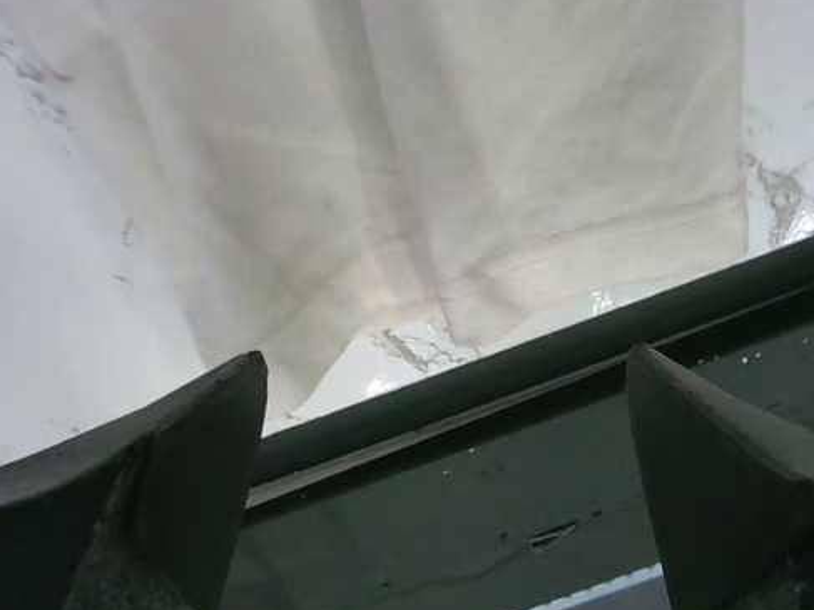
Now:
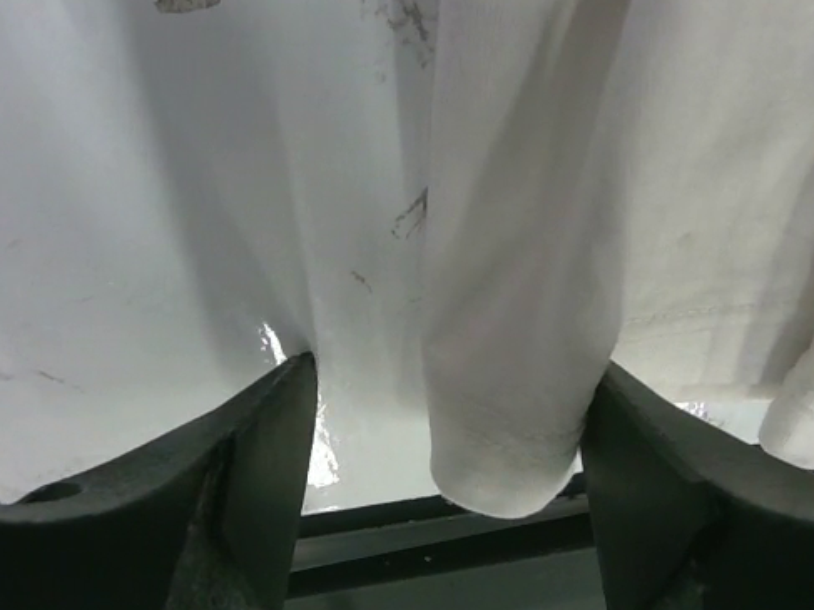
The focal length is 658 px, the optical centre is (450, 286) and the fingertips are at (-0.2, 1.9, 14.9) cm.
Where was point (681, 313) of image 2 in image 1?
[359, 251]
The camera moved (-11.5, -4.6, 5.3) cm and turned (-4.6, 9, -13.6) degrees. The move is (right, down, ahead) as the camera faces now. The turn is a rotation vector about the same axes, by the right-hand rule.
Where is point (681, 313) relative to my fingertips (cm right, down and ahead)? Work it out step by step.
Match in image 1: (359, 251)
Lens distortion: small
Corrected for the turn = (359, 251) rotated by (4.6, -9, 13.6) degrees = (268, 162)
Disparity in x = 268 − 681 = -413 px
Pixels from centre = 268 − 450 = -182 px
Depth = (focal length × move right − pixels from centre × move ahead) / disparity = (658 × (-11.5) − (-182) × 5.3) / (-413) = (-7567 − (-964.6)) / (-413) = -6602.4 / (-413) = 16.0 cm
Right of the camera = (x − centre x) × depth / focal length = (681 − 450) × 16.0 / 658 = 5.6 cm
Down from the camera = (y − centre y) × depth / focal length = (313 − 286) × 16.0 / 658 = 0.7 cm
From the fingertips = (right, down, depth) − fingertips = (5.6, 0.7, 16.0) − (-0.2, 1.9, 14.9) = (5.8, -1.2, 1.1) cm
Is that point where the fingertips would close? no
